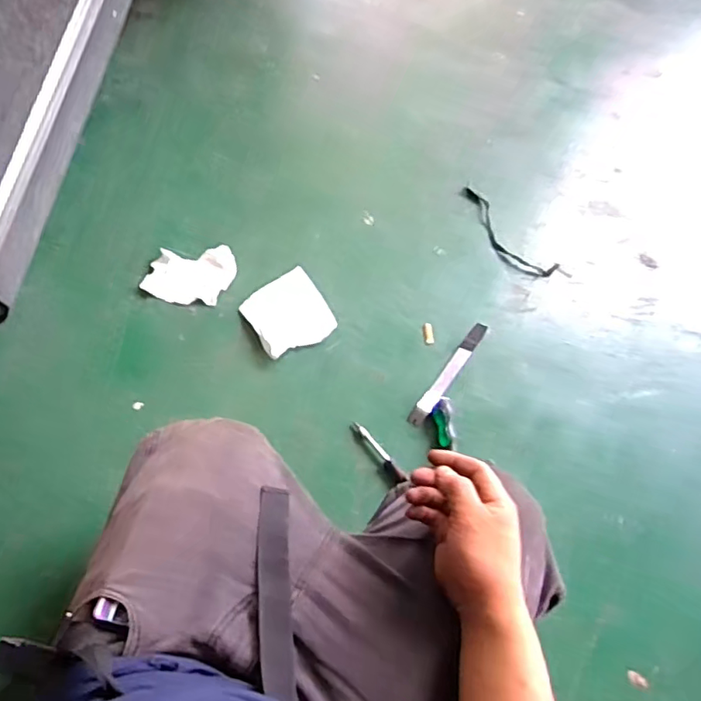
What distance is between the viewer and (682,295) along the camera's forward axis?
3.702 ft

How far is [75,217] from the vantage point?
108.8 centimetres

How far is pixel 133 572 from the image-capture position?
1.743 ft

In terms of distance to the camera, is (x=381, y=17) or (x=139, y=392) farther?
(x=381, y=17)

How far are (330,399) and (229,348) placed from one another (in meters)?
0.198

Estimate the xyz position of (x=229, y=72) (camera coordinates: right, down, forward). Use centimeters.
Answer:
(-26.8, -57.6, 126.7)

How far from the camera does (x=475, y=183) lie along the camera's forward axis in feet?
3.962

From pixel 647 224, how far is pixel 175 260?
90.5 cm

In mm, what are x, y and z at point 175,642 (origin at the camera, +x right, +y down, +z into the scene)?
(-165, 275, 490)

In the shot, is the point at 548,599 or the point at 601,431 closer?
the point at 548,599

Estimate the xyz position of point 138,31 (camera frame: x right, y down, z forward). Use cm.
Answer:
(-48.3, -69.6, 131.8)

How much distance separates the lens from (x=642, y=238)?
118.1cm

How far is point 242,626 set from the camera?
50.2 centimetres

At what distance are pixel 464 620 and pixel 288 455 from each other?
0.528 m

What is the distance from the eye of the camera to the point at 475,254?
3.729 ft

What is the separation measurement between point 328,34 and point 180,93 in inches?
14.17

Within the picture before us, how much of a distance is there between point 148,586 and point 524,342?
780 mm

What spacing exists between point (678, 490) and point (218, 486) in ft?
2.618

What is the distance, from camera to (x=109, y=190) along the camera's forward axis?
1.111 m

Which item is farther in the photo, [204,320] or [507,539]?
[204,320]

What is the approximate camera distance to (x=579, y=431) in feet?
3.269

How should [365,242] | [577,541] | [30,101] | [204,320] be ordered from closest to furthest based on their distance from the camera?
1. [30,101]
2. [577,541]
3. [204,320]
4. [365,242]

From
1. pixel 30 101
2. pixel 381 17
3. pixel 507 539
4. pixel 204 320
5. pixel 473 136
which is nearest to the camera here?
pixel 507 539
